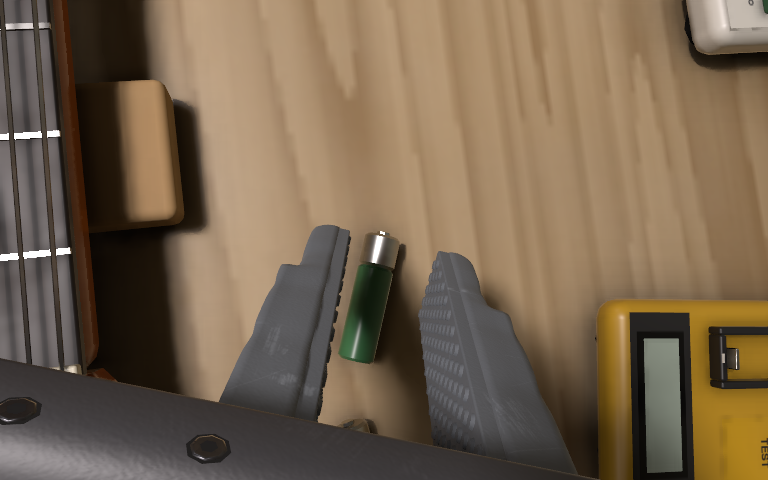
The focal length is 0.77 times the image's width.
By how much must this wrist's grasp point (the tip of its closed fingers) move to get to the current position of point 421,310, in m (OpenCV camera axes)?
(0.011, 0.011, 0.001)

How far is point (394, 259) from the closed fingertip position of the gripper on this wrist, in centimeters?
4.2

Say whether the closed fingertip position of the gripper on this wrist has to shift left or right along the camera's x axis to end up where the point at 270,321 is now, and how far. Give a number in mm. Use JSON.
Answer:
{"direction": "left", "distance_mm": 23}

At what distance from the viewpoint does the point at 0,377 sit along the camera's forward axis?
0.223 ft

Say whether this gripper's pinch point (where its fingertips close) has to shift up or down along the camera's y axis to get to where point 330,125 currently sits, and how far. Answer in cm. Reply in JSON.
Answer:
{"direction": "up", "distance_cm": 5.7}

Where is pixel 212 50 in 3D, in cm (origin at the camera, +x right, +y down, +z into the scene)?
(-6.7, -7.4, 23.2)

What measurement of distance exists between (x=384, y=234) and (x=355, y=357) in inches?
1.88

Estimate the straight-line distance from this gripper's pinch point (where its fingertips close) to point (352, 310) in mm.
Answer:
42

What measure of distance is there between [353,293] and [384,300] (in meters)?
0.012

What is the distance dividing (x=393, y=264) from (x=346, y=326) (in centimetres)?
2.9

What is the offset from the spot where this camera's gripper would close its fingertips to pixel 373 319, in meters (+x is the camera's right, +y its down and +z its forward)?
(-0.004, 0.019, 0.036)

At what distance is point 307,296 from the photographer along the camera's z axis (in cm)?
12.9

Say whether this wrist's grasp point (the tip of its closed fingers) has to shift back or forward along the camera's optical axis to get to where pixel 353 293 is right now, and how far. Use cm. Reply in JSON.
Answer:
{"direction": "forward", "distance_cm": 4.0}

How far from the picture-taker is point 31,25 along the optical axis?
0.173m

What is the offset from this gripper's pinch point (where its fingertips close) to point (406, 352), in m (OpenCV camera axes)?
(0.008, 0.034, 0.051)

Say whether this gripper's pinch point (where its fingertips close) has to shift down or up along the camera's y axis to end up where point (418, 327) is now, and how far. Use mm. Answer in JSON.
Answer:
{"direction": "down", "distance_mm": 24}

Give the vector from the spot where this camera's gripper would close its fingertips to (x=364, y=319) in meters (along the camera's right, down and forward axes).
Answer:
(-0.008, 0.019, 0.035)

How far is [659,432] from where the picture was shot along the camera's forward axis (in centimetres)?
22.6

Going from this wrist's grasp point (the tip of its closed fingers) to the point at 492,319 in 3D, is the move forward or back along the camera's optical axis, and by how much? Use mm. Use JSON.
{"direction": "back", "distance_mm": 44}

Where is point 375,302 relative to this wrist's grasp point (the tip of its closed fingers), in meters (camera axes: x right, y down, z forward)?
(-0.004, 0.012, 0.037)
